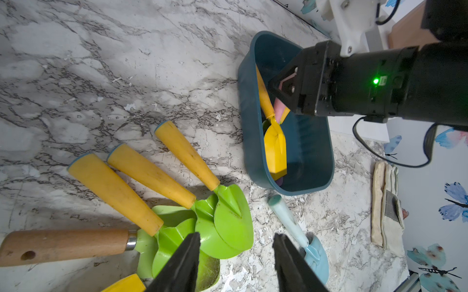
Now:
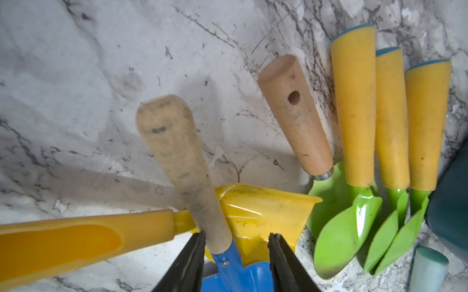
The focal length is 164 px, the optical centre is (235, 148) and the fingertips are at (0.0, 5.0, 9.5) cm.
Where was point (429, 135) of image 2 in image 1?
[189, 162]
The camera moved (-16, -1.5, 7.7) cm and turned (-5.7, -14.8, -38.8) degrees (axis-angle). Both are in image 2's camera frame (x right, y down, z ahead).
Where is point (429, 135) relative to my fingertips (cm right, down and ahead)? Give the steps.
Match in image 1: (189, 162)
Lens distortion: small
Corrected for the turn = (189, 162) rotated by (5.7, 14.8, 38.8) degrees = (236, 129)
Shift in x = 236 - 429 = -193 px
Pixels from centre = 236 - 235 = 1 px
Depth = (focal length × move right - pixels from centre × move ahead) / shift = (164 × (-16) - 1 × 7.7) / (-193) = (-2624 - 7.7) / (-193) = -2631.7 / (-193) = 13.6 cm
Right of the camera = (x - centre x) × depth / focal length = (429 - 235) × 13.6 / 164 = 16.1 cm
Down from the camera = (y - centre y) × depth / focal length = (135 - 148) × 13.6 / 164 = -1.1 cm
Offset = (right, down, depth) - fingertips = (16.1, -1.1, 13.6) - (0.0, 5.0, 9.5) = (16.1, -6.1, 4.1) cm
Between the fingers? no
